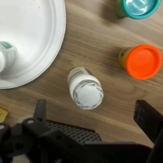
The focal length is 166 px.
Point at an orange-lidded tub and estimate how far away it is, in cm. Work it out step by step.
Pixel: (140, 62)
Edges: (138, 45), (143, 79)
Span in pixels = sqrt((143 - 138)^2 + (79 - 45)^2) = 34 px
True span ≈ 5.0 cm
Distance = focal length * true span / span in pixels = 166 * 5.0 / 34 = 24.4 cm
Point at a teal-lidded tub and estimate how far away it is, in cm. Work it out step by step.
Pixel: (138, 9)
Edges: (115, 9), (156, 9)
Span in pixels = 156 - 115 = 41 px
True span ≈ 5.7 cm
Distance = focal length * true span / span in pixels = 166 * 5.7 / 41 = 23.1 cm
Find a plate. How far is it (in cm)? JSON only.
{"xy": [31, 36], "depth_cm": 27.8}
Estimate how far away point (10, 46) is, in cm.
26.1
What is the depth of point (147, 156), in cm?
8.6
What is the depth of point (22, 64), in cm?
28.7
